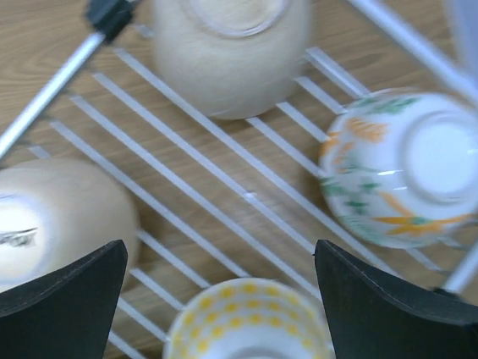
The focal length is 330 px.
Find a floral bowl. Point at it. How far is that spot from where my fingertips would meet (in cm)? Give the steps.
Where the fingertips would meet: at (218, 249), depth ≈ 14.9 cm
Floral bowl: at (408, 168), depth ≈ 19.7 cm
Ahead = object depth − fingertip depth = 19.7 − 14.9 = 4.8 cm
Right of the fingertips ≈ 11.1 cm
Down from the fingertips ≈ -4.1 cm
Distance = √(ahead² + right² + down²) = √(4.8² + 11.1² + (-4.1)²) = 12.8 cm
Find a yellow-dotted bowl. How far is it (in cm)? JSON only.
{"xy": [247, 356], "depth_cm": 19.2}
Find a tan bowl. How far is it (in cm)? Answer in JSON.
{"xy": [230, 51], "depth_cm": 18.8}
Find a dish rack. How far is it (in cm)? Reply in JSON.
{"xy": [213, 182], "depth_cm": 28.9}
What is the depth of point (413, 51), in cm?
20.2
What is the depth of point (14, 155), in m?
0.28
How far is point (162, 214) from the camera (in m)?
0.29
